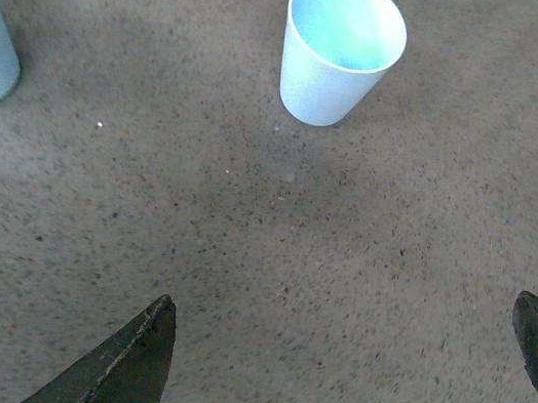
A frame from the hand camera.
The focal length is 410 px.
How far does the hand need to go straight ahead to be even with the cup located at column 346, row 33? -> 0.240 meters along the approach axis.
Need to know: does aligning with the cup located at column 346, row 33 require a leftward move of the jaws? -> no
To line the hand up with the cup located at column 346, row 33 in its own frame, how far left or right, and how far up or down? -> Go 0.018 meters to the right and 0.035 meters up.
